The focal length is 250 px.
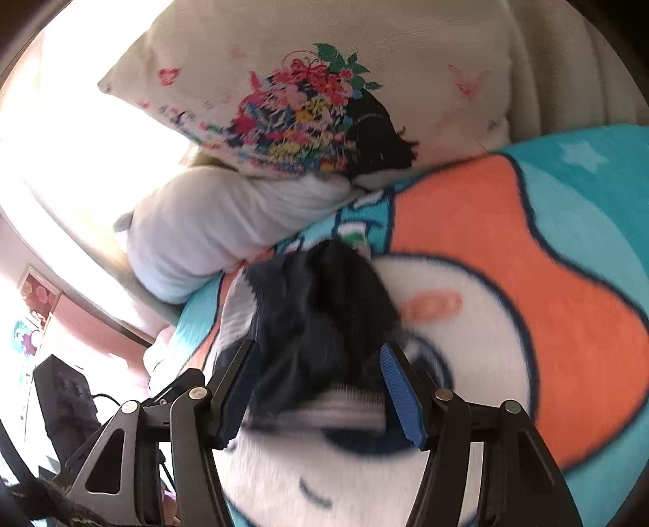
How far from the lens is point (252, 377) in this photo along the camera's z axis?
101 mm

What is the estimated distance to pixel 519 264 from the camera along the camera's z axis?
0.426 ft

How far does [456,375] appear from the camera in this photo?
12.5 cm

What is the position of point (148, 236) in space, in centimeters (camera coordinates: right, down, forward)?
(-25.3, -6.2, 29.9)

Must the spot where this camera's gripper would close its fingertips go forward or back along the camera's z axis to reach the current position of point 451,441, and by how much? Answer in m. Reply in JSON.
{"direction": "back", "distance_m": 0.078}

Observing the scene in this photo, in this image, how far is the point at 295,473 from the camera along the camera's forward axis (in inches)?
5.71

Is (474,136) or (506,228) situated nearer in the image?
(506,228)

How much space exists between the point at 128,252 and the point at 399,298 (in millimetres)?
452

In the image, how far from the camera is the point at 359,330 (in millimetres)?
140

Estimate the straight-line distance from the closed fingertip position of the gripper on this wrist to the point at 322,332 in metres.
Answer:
0.02

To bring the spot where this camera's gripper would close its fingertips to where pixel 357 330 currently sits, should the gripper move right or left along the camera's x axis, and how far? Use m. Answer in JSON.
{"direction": "right", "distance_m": 0.020}

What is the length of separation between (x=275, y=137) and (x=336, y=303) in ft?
0.49

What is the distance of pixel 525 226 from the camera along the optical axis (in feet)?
0.45

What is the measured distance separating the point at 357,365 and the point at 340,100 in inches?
7.04

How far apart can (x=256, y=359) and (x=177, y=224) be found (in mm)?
260

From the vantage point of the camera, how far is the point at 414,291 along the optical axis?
0.18 metres

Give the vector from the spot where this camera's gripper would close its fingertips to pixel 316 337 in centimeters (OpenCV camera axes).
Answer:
(-0.4, -0.1, 1.6)

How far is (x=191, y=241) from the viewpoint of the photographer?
297mm

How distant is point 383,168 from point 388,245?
77 mm

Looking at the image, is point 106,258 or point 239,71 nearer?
point 239,71

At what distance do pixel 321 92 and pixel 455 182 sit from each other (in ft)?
0.48

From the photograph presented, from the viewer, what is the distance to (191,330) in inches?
14.98

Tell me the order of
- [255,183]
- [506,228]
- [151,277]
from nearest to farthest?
1. [506,228]
2. [255,183]
3. [151,277]

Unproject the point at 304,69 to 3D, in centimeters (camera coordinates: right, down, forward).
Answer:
(-1.1, -14.0, 12.3)

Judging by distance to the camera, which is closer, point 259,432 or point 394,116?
point 394,116

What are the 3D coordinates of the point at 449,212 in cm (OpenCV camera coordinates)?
(11.1, -5.7, 18.9)

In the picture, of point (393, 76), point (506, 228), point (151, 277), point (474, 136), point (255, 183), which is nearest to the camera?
point (393, 76)
